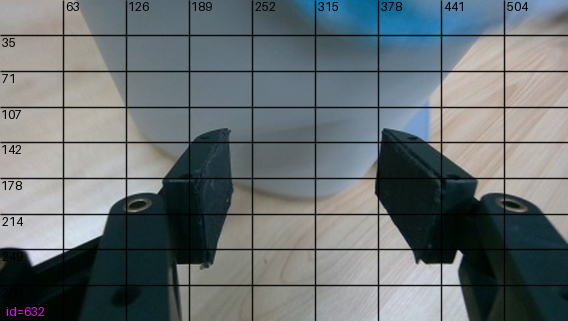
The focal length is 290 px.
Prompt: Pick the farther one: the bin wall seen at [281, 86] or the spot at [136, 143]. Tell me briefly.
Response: The spot at [136, 143], I'd say.

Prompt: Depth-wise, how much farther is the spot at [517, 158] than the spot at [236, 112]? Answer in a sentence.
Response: The spot at [517, 158] is 112 mm farther back.

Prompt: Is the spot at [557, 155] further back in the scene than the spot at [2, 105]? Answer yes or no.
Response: Yes.

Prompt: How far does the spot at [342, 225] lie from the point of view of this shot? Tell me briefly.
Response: Somewhere near 196 mm.

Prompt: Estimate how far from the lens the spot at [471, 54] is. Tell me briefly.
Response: Roughly 340 mm from the viewpoint.

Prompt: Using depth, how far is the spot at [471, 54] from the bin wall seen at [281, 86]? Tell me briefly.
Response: ~321 mm

